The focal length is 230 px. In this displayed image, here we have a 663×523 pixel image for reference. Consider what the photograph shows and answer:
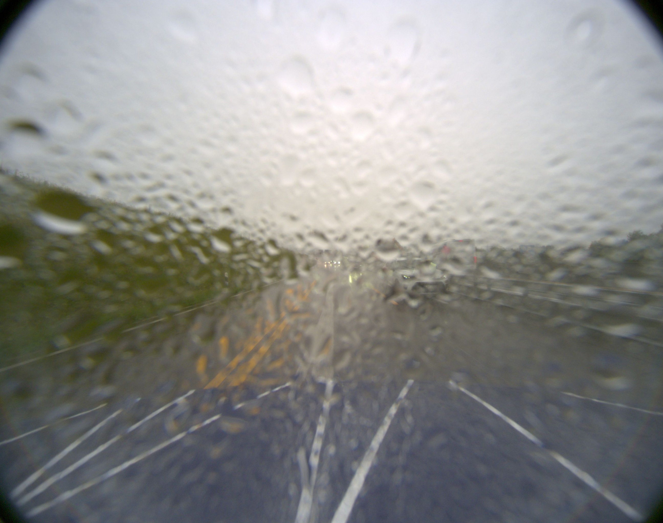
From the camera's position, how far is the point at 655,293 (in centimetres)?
915

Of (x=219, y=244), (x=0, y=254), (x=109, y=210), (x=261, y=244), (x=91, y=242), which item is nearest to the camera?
(x=0, y=254)

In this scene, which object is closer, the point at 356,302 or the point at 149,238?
the point at 356,302

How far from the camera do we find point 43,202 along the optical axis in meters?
12.0

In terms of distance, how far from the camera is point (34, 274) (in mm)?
7949

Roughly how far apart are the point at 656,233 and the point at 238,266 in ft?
286

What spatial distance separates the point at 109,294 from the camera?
9270 millimetres

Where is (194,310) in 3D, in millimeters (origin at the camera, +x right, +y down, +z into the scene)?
(-5617, 1896, 9467)

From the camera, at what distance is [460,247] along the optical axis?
54.8 feet

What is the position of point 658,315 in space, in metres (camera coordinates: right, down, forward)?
(8.33, 1.30, 5.95)

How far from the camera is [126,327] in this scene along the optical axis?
6.44m

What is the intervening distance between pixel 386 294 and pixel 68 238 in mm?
15078

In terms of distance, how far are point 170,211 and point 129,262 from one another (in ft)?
51.2

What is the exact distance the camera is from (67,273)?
353 inches

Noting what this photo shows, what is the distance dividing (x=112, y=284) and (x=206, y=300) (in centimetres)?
390

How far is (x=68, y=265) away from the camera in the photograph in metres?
9.36

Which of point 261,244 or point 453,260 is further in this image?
point 261,244

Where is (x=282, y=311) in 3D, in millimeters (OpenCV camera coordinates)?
(-1694, 1594, 7839)

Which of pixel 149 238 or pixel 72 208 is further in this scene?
pixel 149 238

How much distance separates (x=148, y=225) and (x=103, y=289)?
1193 cm

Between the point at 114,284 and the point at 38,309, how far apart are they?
2.67 m

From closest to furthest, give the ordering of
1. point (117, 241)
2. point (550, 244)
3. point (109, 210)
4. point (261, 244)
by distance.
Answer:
point (117, 241)
point (109, 210)
point (261, 244)
point (550, 244)

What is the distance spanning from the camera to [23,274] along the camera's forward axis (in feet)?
25.6
